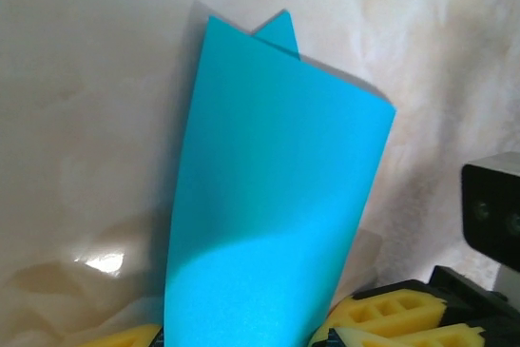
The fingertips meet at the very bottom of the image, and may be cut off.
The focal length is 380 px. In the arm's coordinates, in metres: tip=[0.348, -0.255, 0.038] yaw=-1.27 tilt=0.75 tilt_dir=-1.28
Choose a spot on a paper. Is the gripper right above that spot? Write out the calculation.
Paper: pixel (285, 140)
Going straight down, the gripper lands at: (204, 306)
Error right in the picture ≈ 0.029 m
Error up in the picture ≈ 0.042 m
Picture right, in the arm's axes = (cos(yaw), sin(yaw)) = (cos(-1.27), sin(-1.27)) = (0.296, -0.955)
Picture up, in the arm's axes = (-sin(yaw), cos(yaw)) = (0.955, 0.296)
Move = error right · picture right + error up · picture up = 0.029 · (0.296, -0.955) + 0.042 · (0.955, 0.296) = (0.049, -0.015) m
Target = tip + move = (0.348, -0.255) + (0.049, -0.015) = (0.397, -0.270) m
Distance to move = √(0.049² + (-0.015)²) = 0.051 m
Lined up (within 0.02 m)? 0.051 ≥ 0.02, so no
